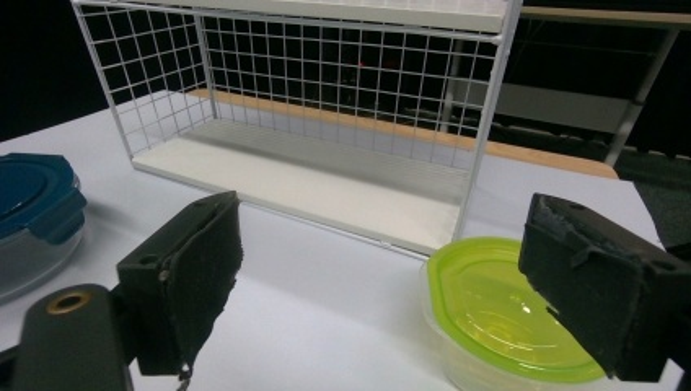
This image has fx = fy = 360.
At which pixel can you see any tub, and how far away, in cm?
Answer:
489,310, 20.3 cm
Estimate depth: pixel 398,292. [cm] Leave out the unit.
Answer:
28.7
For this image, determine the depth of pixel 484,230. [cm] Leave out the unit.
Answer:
35.3
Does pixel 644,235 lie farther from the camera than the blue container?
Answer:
yes
